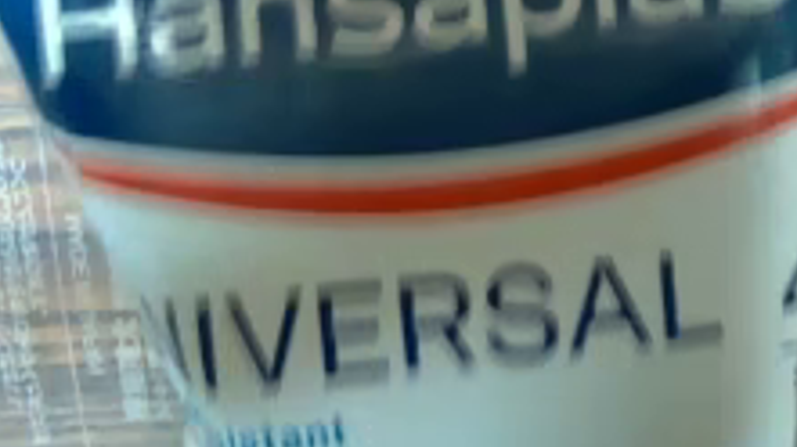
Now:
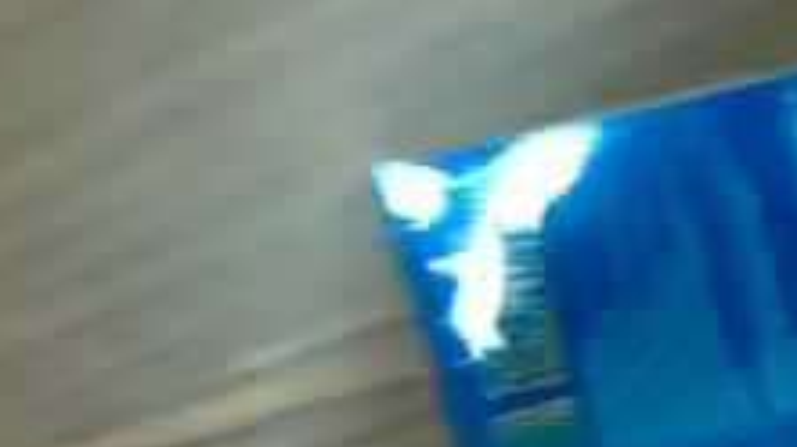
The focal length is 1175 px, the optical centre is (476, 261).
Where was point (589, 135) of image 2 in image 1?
out of view
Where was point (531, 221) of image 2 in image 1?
out of view
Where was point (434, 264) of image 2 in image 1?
out of view
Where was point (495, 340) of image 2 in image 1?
out of view
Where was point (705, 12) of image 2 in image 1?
out of view
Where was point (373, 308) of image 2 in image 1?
out of view
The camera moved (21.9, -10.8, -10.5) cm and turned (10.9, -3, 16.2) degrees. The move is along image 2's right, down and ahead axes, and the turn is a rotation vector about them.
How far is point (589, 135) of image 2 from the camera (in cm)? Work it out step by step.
Match in image 1: out of view, so can't triangulate
Depth ≈ 19.0 cm
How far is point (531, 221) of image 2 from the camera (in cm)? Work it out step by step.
Match in image 1: out of view, so can't triangulate
Depth ≈ 19.2 cm
